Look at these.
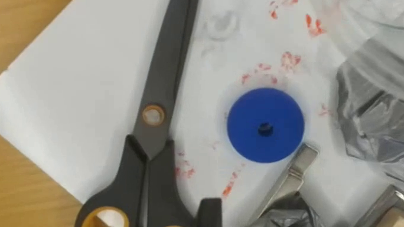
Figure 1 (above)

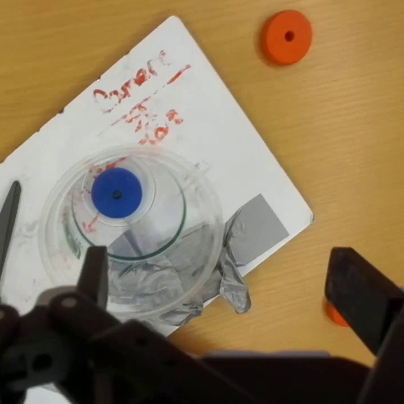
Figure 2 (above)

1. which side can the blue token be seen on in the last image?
left
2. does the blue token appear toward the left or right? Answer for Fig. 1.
right
